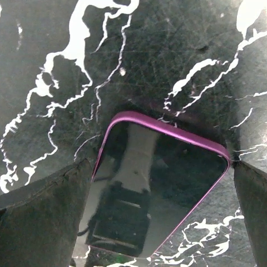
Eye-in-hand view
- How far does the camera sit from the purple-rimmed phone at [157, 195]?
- ~6.3 in
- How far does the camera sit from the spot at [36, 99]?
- ~5.5 in
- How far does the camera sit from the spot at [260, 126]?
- ~4.8 in
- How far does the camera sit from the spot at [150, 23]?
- ~4.1 in
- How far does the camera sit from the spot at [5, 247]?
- ~3.0 in
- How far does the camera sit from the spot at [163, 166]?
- ~5.6 in
